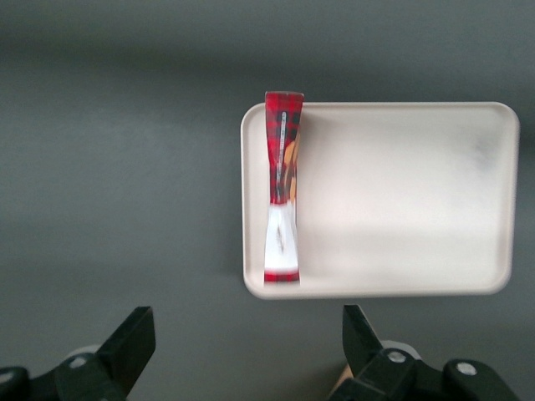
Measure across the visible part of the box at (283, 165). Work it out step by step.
True size ≈ 20.5 cm
Edge pixels: (282, 282), (284, 92)
Apparent size = √((284 − 282)² + (282 − 92)²) = 190 px
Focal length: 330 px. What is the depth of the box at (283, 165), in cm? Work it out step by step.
Distance from the camera = focal length × true size / apparent size = 330 × 20.5 / 190 = 35.6 cm
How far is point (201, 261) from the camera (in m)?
0.463
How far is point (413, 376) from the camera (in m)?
0.096
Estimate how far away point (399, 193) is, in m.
0.455
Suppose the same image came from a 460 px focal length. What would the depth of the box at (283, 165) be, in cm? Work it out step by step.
Distance from the camera = focal length × true size / apparent size = 460 × 20.5 / 190 = 49.6 cm
